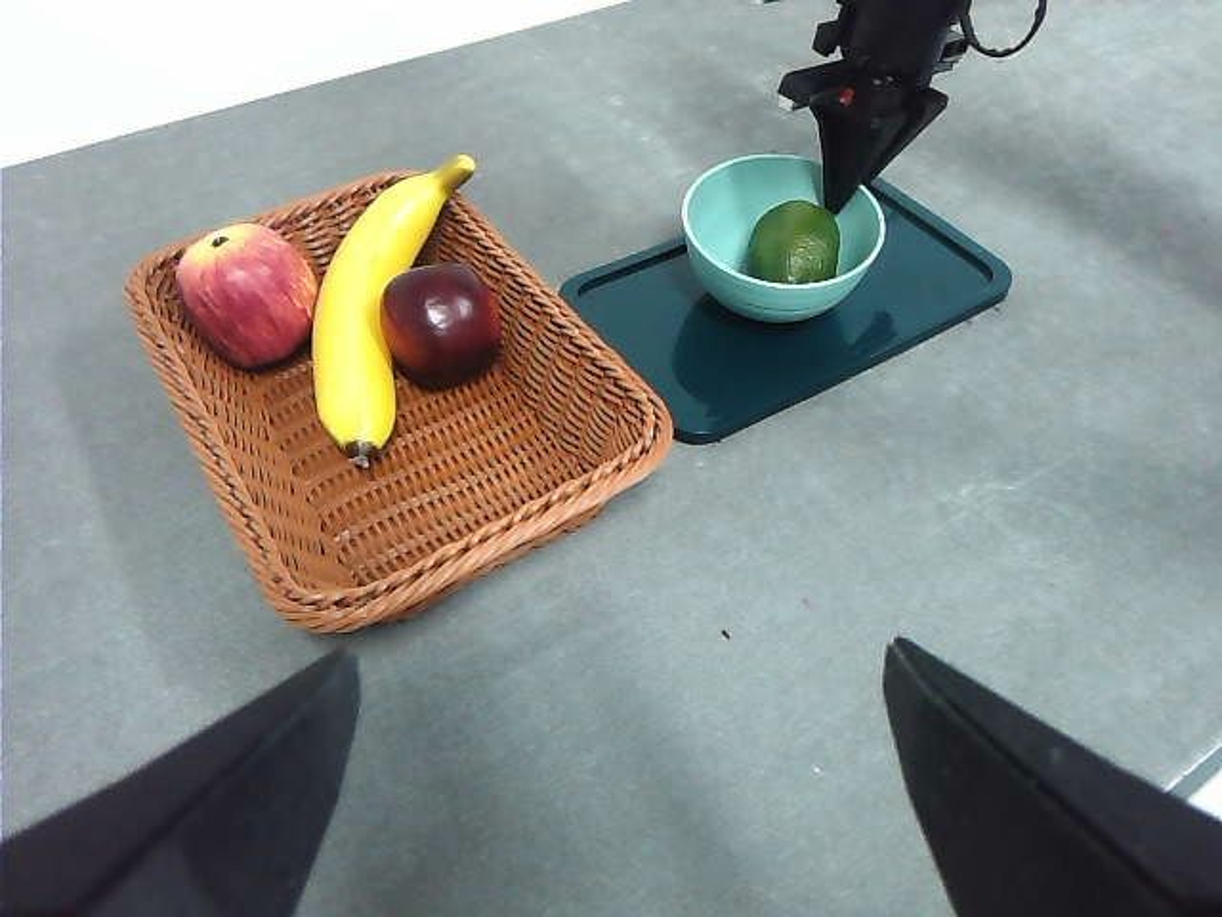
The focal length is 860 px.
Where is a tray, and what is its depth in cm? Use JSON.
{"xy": [764, 365], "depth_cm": 52.1}
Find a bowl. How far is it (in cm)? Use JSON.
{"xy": [726, 213], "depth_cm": 55.5}
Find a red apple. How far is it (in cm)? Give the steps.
Pixel: (245, 291)
Edge pixels: (191, 324), (309, 265)
Span in the image = √((309 - 191)² + (324 - 265)²) = 132 px
Actual span ≈ 7.0 cm
Depth = focal length · actual span / span in the image = 860 · 7.0 / 132 = 45.6 cm
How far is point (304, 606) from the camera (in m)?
0.348
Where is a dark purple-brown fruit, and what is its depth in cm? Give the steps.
Pixel: (442, 321)
Edge pixels: (428, 266), (454, 385)
Span in the image = √((454 - 428)² + (385 - 266)²) = 122 px
Actual span ≈ 6.6 cm
Depth = focal length · actual span / span in the image = 860 · 6.6 / 122 = 46.5 cm
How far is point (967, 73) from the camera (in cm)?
76.1
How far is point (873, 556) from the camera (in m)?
0.435
